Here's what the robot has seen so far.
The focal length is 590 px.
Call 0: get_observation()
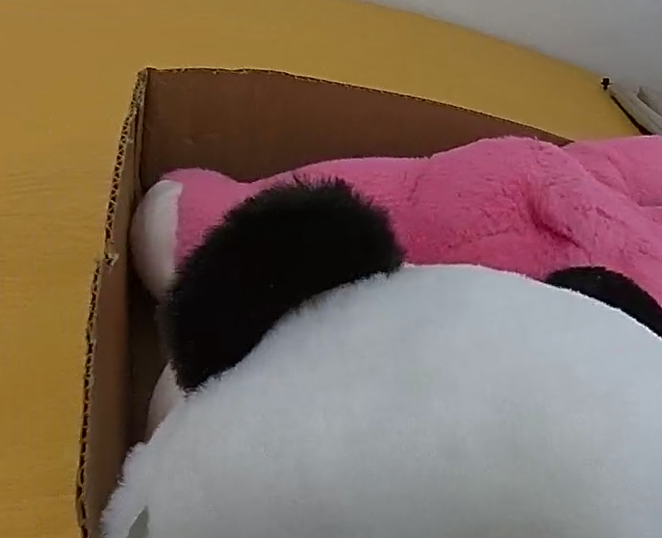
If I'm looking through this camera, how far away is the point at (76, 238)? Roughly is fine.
Estimated at 28 centimeters.
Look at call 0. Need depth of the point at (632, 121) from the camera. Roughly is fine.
About 71 centimeters from the camera.
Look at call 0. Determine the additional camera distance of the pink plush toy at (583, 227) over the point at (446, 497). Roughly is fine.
10 centimeters.
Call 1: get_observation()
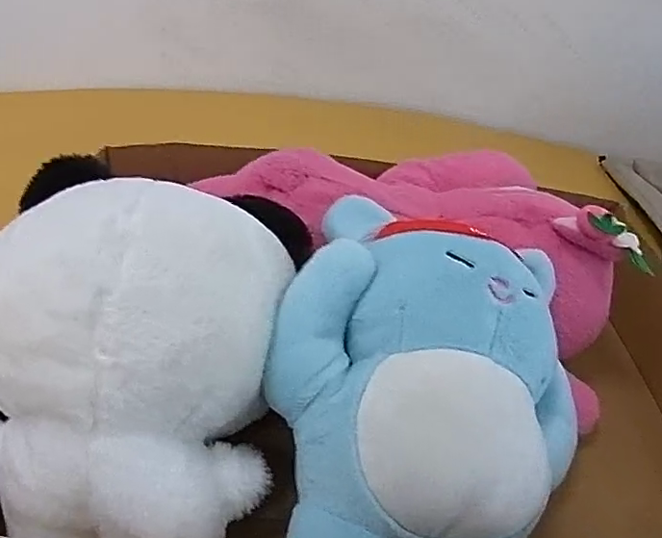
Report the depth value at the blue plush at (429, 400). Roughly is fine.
Depth: 23 centimeters.
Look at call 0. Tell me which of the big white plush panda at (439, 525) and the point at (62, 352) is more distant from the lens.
It's the point at (62, 352).
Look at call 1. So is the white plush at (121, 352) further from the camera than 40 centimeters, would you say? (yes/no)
no
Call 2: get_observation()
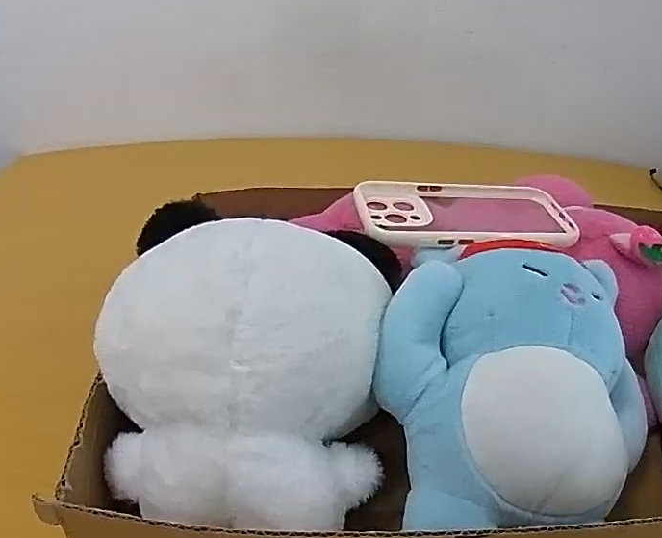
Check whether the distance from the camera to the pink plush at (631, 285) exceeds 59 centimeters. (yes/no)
no
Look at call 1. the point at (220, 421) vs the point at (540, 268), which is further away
The point at (540, 268), I'd say.
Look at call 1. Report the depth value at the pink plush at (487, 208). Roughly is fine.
It's about 37 centimeters away.
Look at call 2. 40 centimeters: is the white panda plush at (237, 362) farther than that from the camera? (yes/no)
no
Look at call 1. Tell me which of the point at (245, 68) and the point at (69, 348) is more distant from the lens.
The more distant is the point at (245, 68).
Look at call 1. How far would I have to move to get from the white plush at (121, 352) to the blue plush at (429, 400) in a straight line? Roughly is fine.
Around 12 centimeters, point to point.
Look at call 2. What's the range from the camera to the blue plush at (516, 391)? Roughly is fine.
Looks like 26 centimeters.
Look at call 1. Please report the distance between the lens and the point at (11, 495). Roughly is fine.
Approximately 21 centimeters.
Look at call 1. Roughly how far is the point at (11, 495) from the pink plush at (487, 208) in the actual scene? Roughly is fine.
That's roughly 31 centimeters.
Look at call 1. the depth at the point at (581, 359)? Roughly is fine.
Close to 43 centimeters.
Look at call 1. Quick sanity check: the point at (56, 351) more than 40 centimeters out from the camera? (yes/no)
no
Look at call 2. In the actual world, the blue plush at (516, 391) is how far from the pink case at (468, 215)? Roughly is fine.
Roughly 17 centimeters.
